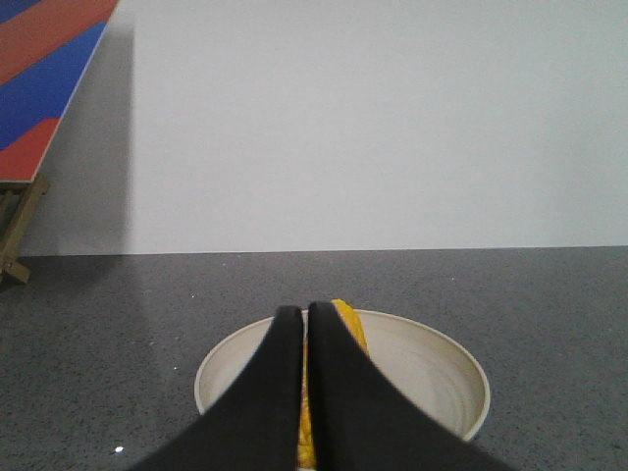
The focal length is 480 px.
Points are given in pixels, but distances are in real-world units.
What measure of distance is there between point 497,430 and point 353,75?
0.462m

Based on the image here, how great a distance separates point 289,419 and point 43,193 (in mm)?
687

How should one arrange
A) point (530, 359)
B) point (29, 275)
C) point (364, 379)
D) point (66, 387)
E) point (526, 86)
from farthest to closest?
point (526, 86) > point (29, 275) > point (530, 359) > point (66, 387) > point (364, 379)

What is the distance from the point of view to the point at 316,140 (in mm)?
661

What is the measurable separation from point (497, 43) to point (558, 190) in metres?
0.219

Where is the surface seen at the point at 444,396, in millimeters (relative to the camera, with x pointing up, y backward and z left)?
(-122, -336, -97)

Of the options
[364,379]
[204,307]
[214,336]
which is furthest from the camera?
[204,307]

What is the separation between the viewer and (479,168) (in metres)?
0.669

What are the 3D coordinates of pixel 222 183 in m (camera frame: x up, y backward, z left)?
(0.050, -0.677, 0.112)

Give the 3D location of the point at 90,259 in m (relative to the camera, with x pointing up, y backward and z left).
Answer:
(-0.053, -0.635, 0.276)

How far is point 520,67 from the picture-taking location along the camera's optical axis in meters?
0.635

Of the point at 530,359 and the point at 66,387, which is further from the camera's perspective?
the point at 530,359

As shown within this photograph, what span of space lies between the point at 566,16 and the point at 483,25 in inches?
4.16

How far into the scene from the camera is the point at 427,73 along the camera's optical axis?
0.637 meters

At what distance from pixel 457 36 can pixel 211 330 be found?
1.558ft

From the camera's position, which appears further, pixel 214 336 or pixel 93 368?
pixel 214 336

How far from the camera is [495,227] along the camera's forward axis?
69.0 cm

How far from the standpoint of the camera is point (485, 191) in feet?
2.221

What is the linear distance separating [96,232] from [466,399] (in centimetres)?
55.5

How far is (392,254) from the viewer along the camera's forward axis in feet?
2.148

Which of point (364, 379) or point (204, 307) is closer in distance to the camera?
point (364, 379)

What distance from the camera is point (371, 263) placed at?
620mm

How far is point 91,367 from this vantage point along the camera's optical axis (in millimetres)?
398
